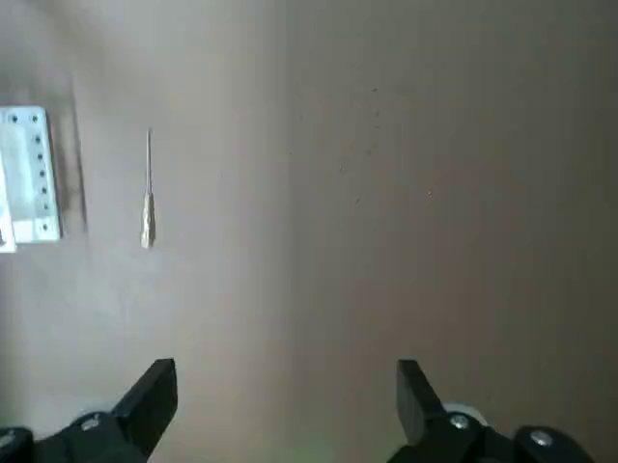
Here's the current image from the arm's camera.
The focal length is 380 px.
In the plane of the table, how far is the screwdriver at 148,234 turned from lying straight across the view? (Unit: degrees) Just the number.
86
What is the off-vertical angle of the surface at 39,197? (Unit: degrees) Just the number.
86
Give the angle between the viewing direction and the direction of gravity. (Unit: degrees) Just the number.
9
